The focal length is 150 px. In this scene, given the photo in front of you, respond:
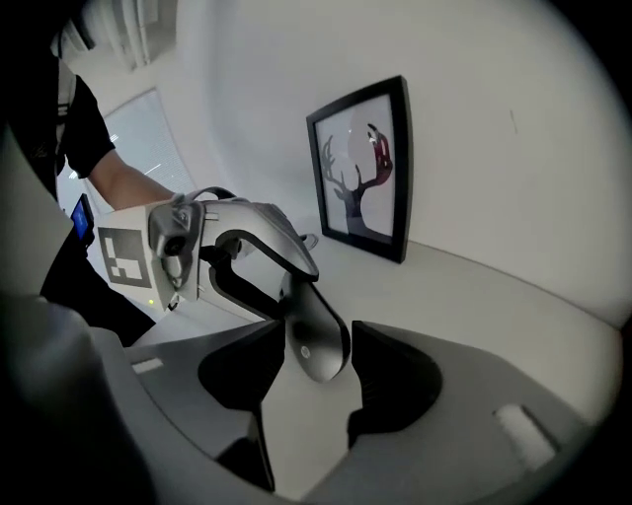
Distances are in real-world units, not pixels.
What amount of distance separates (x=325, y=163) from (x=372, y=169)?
3.29 inches

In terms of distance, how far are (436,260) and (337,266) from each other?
13.2cm

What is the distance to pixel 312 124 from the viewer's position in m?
0.188

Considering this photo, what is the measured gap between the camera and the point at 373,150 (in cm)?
14.3

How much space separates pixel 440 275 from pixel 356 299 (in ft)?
0.335

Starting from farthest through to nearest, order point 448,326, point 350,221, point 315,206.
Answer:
point 315,206 → point 350,221 → point 448,326

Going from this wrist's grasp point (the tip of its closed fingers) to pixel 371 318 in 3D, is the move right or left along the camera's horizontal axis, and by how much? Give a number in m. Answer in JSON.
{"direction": "right", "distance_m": 0.060}

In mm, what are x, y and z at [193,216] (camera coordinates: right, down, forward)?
(-101, -28, 99)

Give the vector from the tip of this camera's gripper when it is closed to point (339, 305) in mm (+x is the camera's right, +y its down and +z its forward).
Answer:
(31, 8, 54)

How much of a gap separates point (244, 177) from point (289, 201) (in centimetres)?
30.6

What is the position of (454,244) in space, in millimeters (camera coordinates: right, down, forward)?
(168, -8, 145)

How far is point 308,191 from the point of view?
30.1cm

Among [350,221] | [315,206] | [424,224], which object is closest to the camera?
[424,224]

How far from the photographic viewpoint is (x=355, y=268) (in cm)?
19.6

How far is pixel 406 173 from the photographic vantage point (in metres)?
0.128

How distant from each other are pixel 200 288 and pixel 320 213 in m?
0.214

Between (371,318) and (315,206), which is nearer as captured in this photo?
(371,318)

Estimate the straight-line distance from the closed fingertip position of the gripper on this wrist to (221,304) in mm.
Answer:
96

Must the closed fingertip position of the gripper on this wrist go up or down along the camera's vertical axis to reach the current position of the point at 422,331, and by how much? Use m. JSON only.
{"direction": "down", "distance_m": 0.019}

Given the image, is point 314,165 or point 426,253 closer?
point 426,253

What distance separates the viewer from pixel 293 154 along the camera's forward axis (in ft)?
0.901

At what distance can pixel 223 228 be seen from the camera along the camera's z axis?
0.356ft

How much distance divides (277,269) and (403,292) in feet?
0.658

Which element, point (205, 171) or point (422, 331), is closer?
point (422, 331)

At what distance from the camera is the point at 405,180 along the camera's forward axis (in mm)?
132

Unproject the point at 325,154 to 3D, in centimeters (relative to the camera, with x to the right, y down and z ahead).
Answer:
(1.1, -14.5, 20.1)

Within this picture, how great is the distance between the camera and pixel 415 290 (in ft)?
0.462
